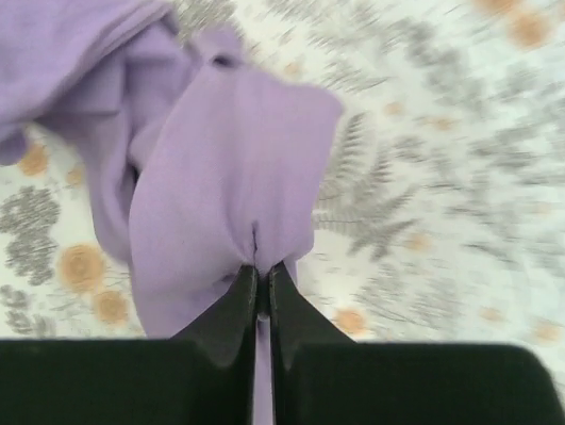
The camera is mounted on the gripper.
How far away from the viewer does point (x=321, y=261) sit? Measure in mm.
Approximately 335 mm.

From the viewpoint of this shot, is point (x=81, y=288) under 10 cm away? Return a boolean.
False

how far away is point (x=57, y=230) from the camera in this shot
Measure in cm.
The depth is 35.0 cm.

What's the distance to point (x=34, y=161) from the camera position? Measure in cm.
Close to 35.6 cm.

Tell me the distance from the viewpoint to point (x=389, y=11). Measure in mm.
347 mm, roughly.

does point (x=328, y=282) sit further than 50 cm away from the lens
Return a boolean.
False

